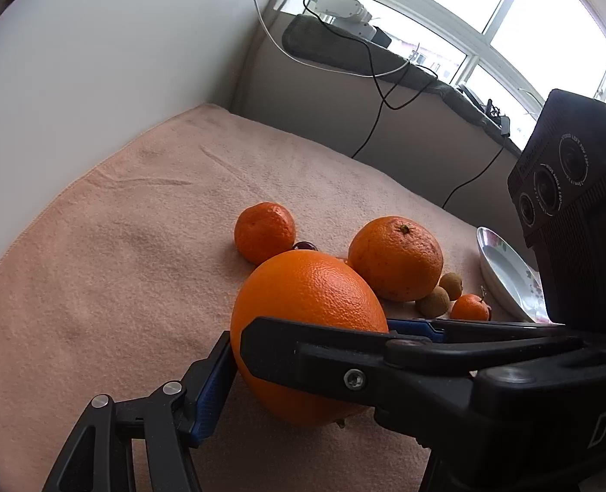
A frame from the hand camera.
**I want to know how far the white plate at column 506, row 273 is from the camera. Use cm.**
32.8 centimetres

**I want to know how far the point at column 131, row 225 is from the white plate at column 506, row 273. Use cm.**
47.3 centimetres

**Depth to the point at column 260, row 454, please. Use cm.**
9.1 centimetres

**Taking depth into account, what's the distance between the point at column 260, row 454 and the point at column 277, row 488? Use cm.**
1.9 centimetres

